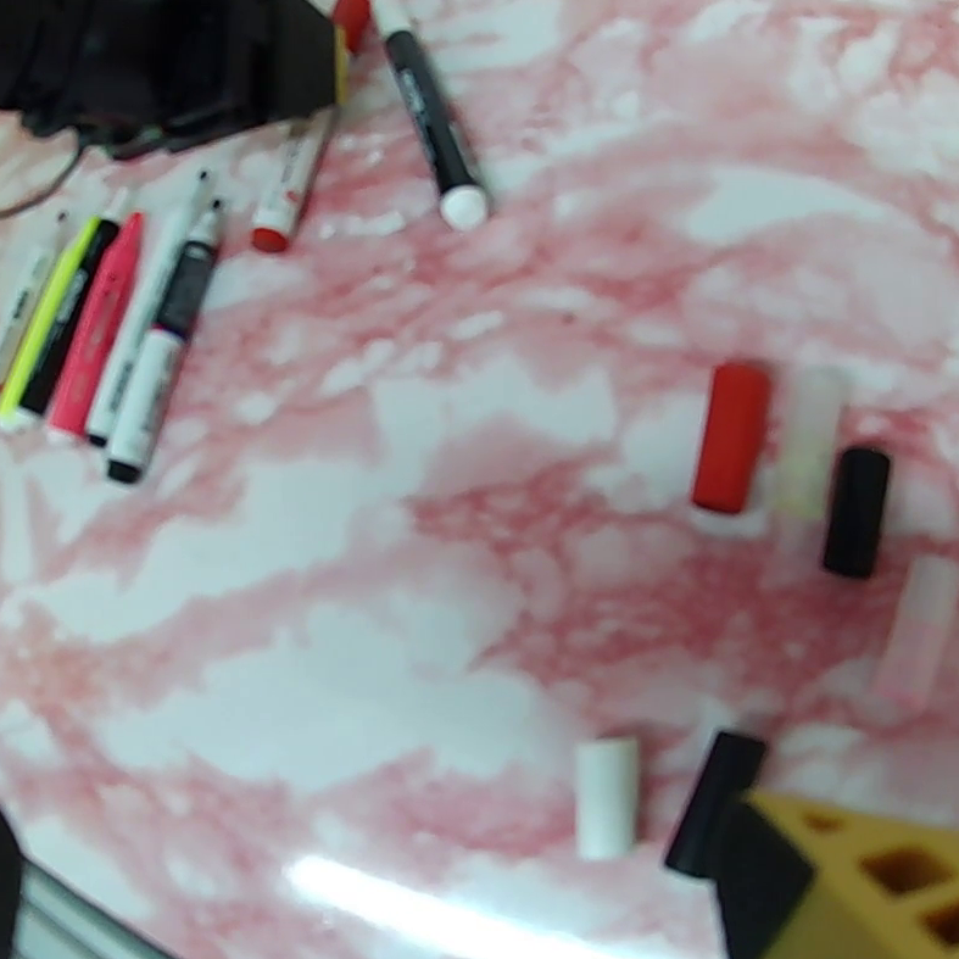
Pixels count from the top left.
After a horizontal flip of the picture, would the white cap at (467, 210) sit further to the left or right than the red pen cap at (737, 395)? right
Suppose the red pen cap at (737, 395) gets flicked horizontally so it crosses the whole picture before leaving. Does it go right or left? left
